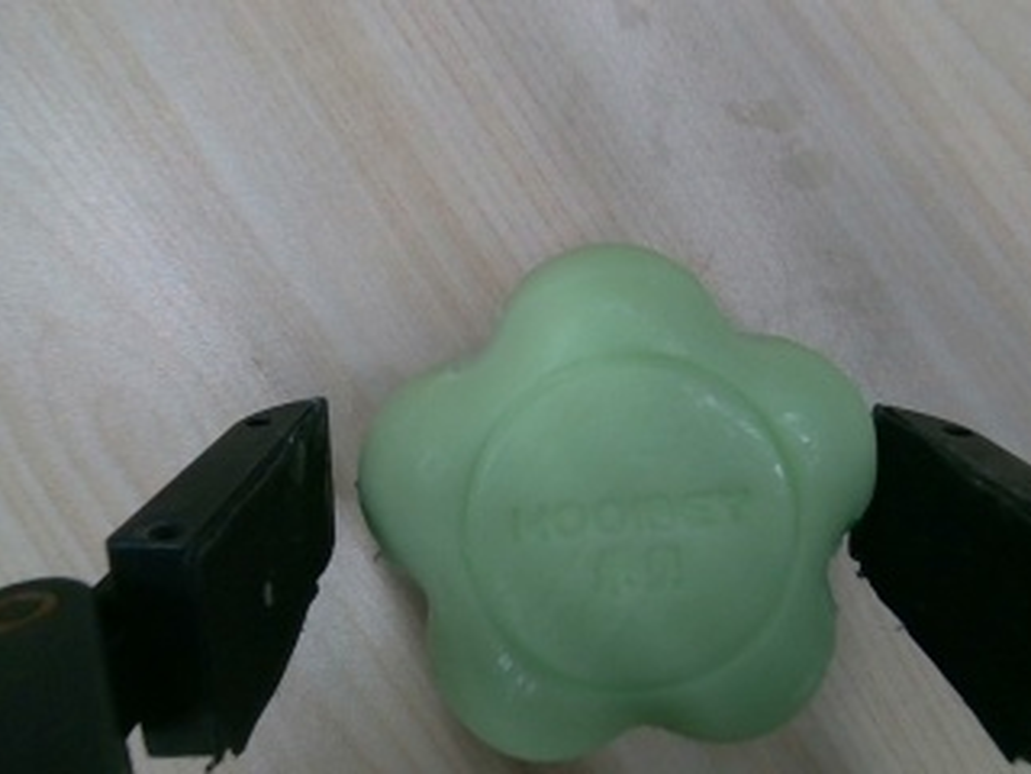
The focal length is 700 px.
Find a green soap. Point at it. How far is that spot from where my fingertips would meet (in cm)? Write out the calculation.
Where the fingertips would meet: pixel (579, 427), depth ≈ 11.2 cm
Green soap: pixel (616, 475), depth ≈ 8.0 cm
Forward = object depth − fingertip depth = 8.0 − 11.2 = -3.2 cm
Right of the fingertips ≈ 0.2 cm
Down from the fingertips ≈ 0.4 cm
Total distance = √(forward² + right² + down²) = √((-3.2)² + 0.2² + 0.4²) = 3.2 cm
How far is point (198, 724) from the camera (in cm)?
6.5
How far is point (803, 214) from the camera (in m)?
0.115
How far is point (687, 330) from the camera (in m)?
0.081
